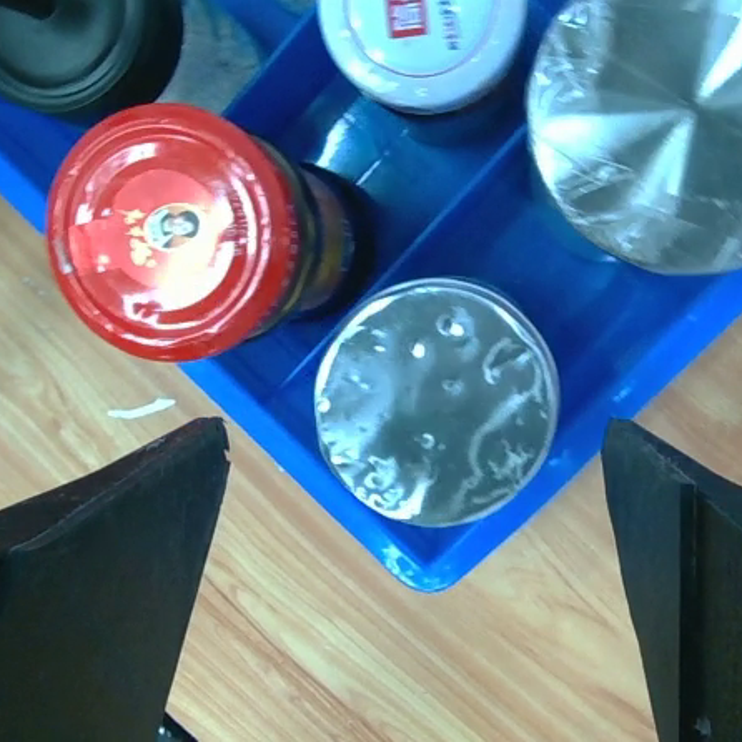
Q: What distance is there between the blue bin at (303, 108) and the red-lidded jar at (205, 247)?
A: 149 millimetres
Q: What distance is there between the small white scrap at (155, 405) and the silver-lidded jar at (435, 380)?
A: 222 millimetres
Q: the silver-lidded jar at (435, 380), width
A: 56 millimetres
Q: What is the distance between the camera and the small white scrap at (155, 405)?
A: 337 millimetres
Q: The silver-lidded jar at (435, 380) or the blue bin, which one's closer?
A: the silver-lidded jar
